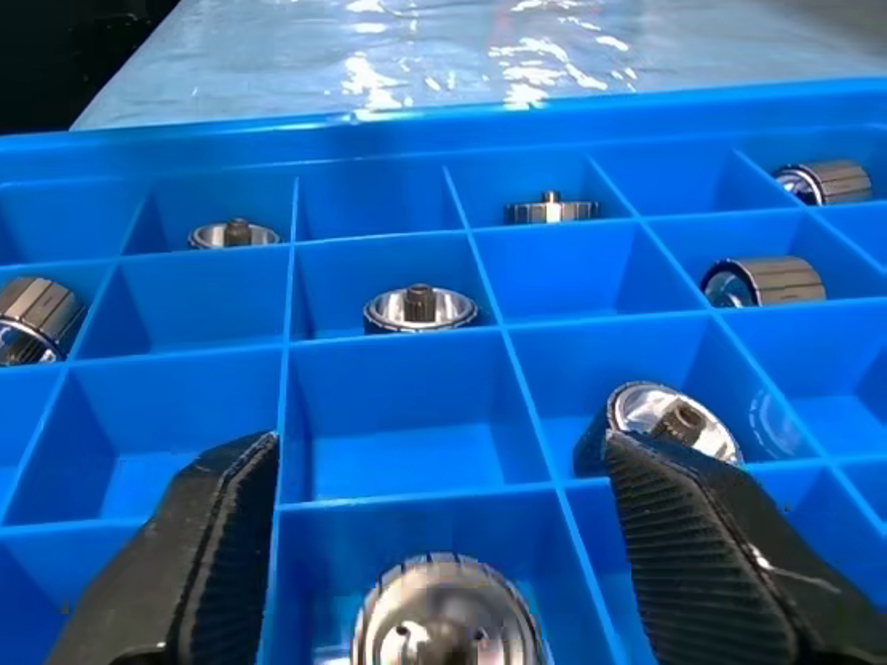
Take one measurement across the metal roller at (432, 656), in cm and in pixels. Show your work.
Actual size ≈ 3.4 cm
Edges: (351, 664), (542, 647)
Apparent size = √((542 - 351)² + (664 - 647)²) = 192 px
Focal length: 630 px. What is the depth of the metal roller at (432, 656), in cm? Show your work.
Depth = focal length × actual size / apparent size = 630 × 3.4 / 192 = 11.2 cm
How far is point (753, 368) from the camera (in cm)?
15.0
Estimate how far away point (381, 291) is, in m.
0.198
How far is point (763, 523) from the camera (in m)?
0.071
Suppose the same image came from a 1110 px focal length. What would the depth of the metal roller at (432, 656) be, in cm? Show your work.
Depth = focal length × actual size / apparent size = 1110 × 3.4 / 192 = 19.7 cm
